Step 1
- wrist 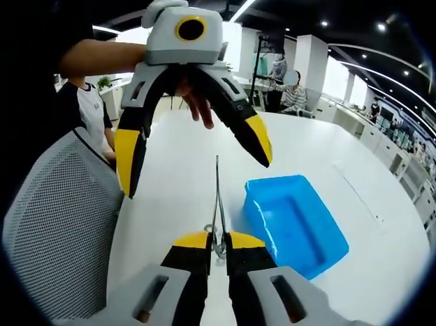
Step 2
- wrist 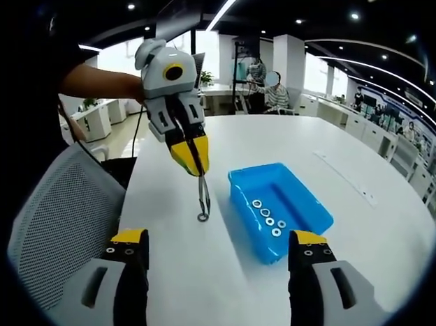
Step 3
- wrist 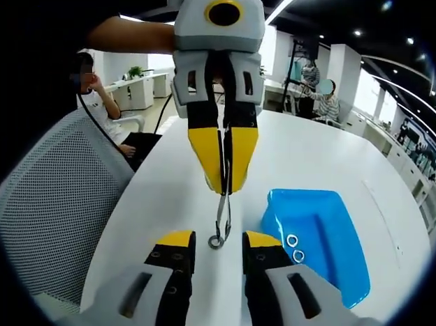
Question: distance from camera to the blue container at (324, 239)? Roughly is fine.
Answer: Around 15 cm.

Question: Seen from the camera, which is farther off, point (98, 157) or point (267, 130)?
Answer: Point (267, 130).

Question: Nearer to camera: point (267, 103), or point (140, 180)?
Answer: Point (140, 180).

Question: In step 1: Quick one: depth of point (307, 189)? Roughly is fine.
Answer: Around 22 cm.

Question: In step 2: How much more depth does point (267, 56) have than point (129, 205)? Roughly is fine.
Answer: Around 326 cm.

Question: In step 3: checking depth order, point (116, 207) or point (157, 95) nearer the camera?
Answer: Point (116, 207).

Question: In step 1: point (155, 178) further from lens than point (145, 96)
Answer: Yep.

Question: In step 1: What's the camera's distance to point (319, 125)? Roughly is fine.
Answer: Around 68 cm.

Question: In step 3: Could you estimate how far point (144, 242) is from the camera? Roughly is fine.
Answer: Around 15 cm.

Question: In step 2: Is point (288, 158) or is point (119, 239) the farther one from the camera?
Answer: Point (288, 158).

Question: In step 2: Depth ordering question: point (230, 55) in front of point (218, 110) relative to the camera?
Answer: Nope.

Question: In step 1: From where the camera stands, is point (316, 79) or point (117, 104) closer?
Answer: Point (117, 104).

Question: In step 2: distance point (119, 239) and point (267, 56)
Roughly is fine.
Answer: Around 506 cm.

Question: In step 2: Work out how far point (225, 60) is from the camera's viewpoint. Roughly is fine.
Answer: Around 351 cm.

